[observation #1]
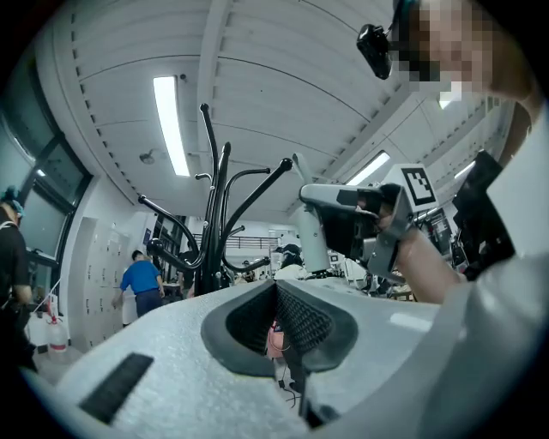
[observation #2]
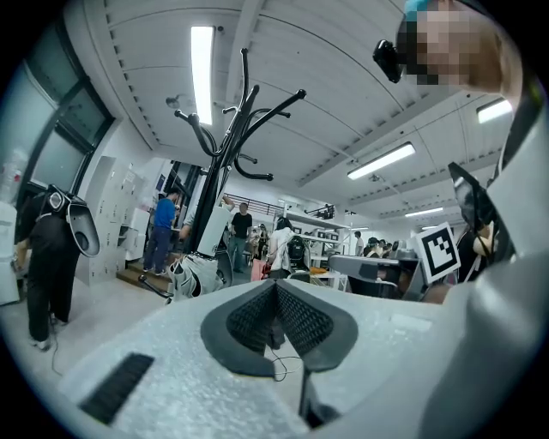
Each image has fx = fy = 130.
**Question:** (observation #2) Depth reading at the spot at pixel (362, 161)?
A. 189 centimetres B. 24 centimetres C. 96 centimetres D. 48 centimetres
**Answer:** A. 189 centimetres

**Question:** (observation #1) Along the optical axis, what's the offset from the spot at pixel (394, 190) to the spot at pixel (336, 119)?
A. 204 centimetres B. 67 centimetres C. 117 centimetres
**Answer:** C. 117 centimetres

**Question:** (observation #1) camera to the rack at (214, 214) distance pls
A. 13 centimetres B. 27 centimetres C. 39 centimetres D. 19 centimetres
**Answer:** B. 27 centimetres

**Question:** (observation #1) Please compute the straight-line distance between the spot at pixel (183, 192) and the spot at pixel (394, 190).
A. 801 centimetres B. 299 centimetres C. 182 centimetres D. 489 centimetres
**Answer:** B. 299 centimetres

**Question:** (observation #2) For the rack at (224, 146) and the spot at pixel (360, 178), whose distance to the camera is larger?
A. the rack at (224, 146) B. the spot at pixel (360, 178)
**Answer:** B. the spot at pixel (360, 178)

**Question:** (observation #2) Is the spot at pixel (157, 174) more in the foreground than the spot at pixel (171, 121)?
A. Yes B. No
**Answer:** B. No

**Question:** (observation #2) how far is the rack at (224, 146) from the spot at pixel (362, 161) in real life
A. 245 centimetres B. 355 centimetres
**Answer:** A. 245 centimetres

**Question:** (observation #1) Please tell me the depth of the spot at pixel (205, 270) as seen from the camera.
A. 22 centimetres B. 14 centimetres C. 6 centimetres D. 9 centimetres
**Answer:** A. 22 centimetres

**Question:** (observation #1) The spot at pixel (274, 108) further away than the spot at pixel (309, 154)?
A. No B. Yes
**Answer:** A. No

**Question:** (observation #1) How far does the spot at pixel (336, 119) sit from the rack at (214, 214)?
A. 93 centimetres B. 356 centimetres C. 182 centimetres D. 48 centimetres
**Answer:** C. 182 centimetres

